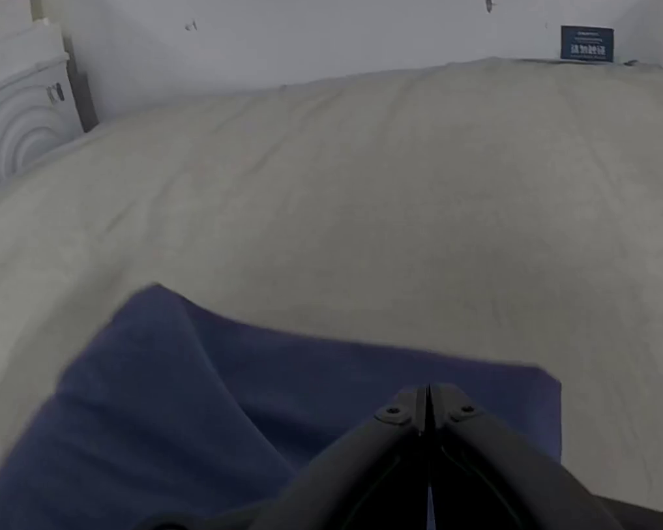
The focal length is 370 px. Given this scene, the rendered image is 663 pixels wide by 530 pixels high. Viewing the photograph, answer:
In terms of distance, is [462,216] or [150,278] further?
[150,278]

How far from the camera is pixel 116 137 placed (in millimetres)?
870

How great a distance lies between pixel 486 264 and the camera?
22.7cm

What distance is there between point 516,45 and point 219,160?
3.001ft

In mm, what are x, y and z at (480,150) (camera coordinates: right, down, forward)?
(156, -122, 358)

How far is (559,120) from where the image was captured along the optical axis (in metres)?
0.388

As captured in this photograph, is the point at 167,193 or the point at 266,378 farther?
the point at 167,193

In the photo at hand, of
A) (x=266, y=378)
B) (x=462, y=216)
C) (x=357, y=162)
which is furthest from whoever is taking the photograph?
(x=357, y=162)

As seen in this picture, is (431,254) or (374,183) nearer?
(431,254)

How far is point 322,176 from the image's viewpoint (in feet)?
1.243

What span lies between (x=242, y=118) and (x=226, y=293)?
1.699 feet

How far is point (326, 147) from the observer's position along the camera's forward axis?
17.55 inches

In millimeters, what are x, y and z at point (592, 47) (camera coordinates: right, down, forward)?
(745, -653, 773)

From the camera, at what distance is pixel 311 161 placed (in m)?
0.419

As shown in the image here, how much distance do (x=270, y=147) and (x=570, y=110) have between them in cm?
42.5

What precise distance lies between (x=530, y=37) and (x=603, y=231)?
3.122 feet

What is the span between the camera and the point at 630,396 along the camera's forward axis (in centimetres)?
13.0

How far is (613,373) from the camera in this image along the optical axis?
0.464 feet

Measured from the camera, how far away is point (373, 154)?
0.399 m

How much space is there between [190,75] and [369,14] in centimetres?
67.3

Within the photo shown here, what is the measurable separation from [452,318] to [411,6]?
1.031 metres

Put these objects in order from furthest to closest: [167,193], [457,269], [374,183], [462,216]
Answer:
[167,193], [374,183], [462,216], [457,269]

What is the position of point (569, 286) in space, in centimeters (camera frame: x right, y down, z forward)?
(14.2, 1.6, 19.2)
